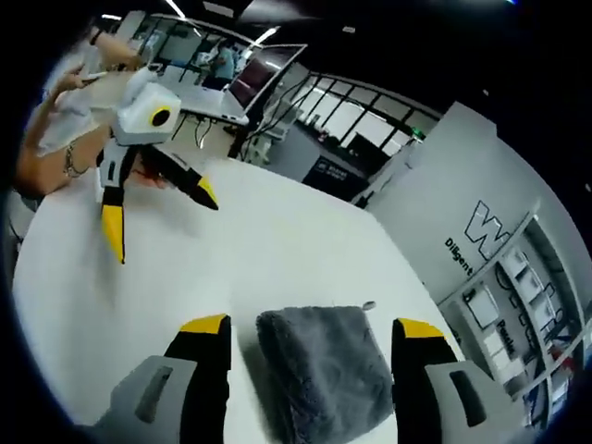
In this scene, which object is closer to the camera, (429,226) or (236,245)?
(236,245)

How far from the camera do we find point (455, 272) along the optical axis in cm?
181.6

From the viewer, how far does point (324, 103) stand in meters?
4.74

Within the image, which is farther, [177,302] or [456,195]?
[456,195]

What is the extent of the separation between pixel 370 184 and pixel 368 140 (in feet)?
5.28

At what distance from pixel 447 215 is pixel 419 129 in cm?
190.7

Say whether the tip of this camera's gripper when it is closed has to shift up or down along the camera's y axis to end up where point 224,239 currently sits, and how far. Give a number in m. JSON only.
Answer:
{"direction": "up", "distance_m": 0.040}

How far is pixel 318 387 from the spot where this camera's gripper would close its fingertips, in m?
0.09

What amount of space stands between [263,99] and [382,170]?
216.1cm

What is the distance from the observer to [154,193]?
0.27m

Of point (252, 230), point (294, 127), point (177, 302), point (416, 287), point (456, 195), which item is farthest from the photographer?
point (294, 127)

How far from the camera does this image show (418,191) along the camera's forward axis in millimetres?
2236

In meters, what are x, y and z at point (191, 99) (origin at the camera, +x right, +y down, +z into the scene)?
(-0.289, -0.332, 0.350)

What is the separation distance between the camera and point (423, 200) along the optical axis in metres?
2.20

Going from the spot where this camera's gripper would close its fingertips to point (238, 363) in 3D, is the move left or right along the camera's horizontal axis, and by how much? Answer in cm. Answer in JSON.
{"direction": "left", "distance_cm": 9.0}

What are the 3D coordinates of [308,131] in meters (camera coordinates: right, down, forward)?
(0.031, -1.243, 2.258)

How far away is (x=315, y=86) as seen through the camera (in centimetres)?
502.8

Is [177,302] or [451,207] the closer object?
[177,302]

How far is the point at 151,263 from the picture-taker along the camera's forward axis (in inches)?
7.62

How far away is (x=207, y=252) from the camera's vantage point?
0.877ft

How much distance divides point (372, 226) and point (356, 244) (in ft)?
0.95

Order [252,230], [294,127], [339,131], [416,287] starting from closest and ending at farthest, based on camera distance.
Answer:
1. [252,230]
2. [416,287]
3. [294,127]
4. [339,131]

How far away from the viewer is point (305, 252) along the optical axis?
0.42m

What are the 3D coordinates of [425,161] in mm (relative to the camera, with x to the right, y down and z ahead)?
(1600, -917, 2146)

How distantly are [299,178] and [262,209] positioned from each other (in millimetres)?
1896

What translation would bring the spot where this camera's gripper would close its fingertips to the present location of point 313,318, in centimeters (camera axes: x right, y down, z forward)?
(-0.3, 5.1, 9.0)

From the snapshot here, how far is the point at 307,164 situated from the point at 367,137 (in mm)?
2290
